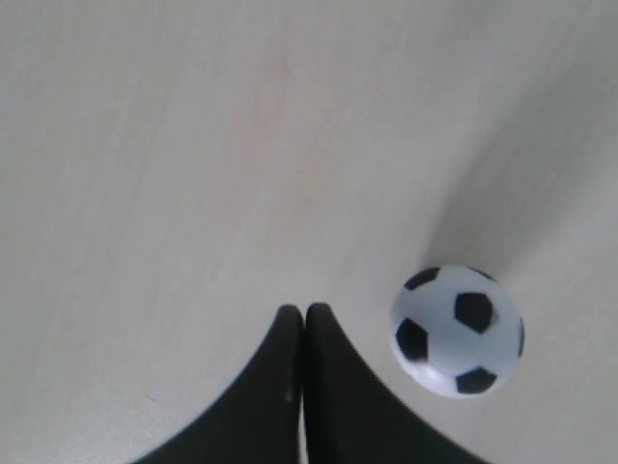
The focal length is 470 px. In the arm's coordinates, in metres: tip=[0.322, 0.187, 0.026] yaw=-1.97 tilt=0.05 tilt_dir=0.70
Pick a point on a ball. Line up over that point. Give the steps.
Ball: pixel (458, 333)
Spot straight below the gripper: (309, 277)
Gap right in the picture ≈ 0.037 m
Gap up in the picture ≈ 0.004 m
Picture right, in the arm's axes = (cos(yaw), sin(yaw)) = (cos(-1.97), sin(-1.97)) = (-0.389, -0.921)
Picture up, in the arm's axes = (-sin(yaw), cos(yaw)) = (0.921, -0.389)
Move = gap right · picture right + gap up · picture up = 0.037 · (-0.389, -0.921) + 0.004 · (0.921, -0.389) = (-0.011, -0.036) m
Goal = tip + move = (0.322, 0.187) + (-0.011, -0.036) = (0.311, 0.151) m
Distance to move = √((-0.011)² + (-0.036)²) = 0.038 m
Lined up before moving (within 0.02 m)? 0.038 ≥ 0.02, so no
